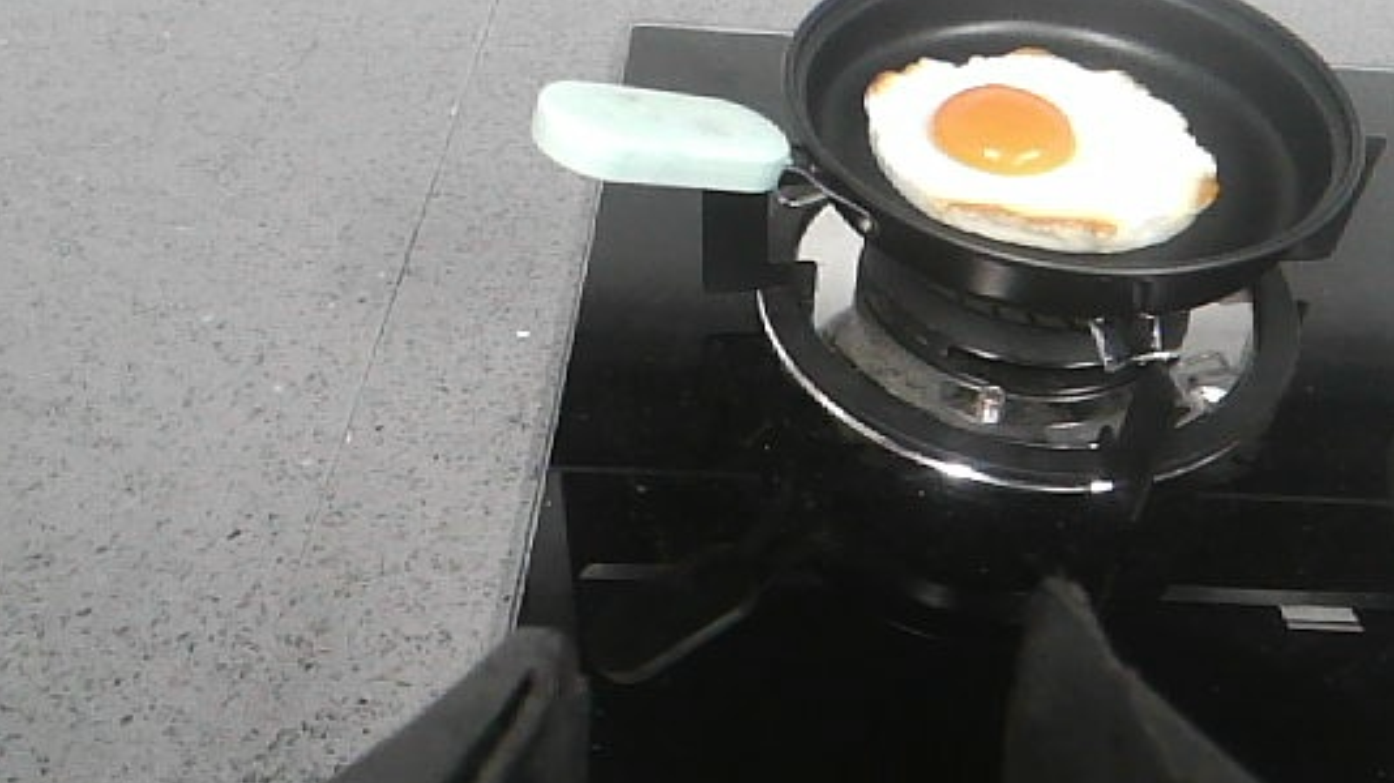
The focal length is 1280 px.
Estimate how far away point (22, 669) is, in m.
0.319
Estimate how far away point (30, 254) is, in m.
0.426
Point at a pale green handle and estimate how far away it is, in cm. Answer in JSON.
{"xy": [640, 137], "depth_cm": 29.7}
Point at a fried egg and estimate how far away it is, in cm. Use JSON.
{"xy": [1035, 150], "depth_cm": 36.8}
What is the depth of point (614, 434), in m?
0.385
